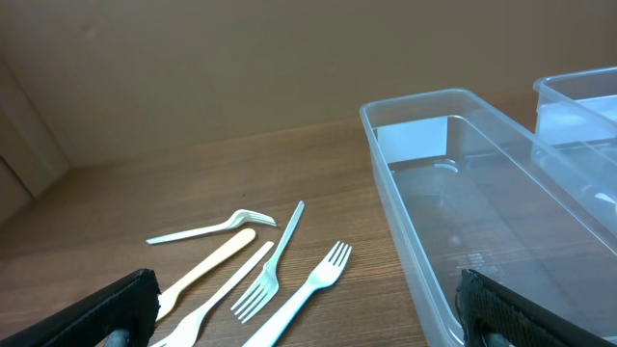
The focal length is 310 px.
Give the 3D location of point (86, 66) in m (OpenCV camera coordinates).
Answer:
(-0.394, -0.191, 0.548)

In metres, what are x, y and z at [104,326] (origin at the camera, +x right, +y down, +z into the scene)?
(-0.047, 0.035, 0.071)

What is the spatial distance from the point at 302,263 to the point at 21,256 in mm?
396

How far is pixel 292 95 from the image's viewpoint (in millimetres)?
584

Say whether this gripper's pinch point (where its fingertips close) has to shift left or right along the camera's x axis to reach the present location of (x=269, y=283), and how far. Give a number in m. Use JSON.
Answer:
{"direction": "left", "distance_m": 0.038}

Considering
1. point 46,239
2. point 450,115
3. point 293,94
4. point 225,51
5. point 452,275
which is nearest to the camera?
point 452,275

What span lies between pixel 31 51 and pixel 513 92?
0.860 metres

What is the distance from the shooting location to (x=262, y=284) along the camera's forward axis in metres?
0.306

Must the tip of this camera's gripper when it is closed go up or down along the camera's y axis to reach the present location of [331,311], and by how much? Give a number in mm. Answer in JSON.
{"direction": "down", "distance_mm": 85}

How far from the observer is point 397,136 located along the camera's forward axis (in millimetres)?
407

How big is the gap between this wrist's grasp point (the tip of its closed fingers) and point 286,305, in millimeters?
200

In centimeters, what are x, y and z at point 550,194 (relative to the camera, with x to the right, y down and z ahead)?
(21.4, 1.7, 27.4)

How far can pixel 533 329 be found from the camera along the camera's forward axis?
0.063 m

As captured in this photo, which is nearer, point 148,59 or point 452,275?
point 452,275

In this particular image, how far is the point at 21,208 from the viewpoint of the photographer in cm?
54.4

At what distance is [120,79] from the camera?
562 millimetres

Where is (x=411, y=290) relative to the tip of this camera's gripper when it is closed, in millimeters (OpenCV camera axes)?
(90, 68, 178)

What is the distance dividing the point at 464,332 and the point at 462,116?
0.344 meters

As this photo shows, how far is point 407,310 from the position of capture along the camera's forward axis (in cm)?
25.9

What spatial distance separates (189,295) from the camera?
313 millimetres

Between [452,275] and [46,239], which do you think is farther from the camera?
[46,239]

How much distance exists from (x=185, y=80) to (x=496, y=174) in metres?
0.515

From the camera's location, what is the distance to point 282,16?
0.511 metres

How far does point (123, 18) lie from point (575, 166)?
0.626 m

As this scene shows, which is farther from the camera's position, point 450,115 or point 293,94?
point 293,94

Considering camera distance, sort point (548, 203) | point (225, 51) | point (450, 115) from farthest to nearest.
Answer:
point (225, 51)
point (450, 115)
point (548, 203)

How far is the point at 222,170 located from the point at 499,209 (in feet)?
1.322
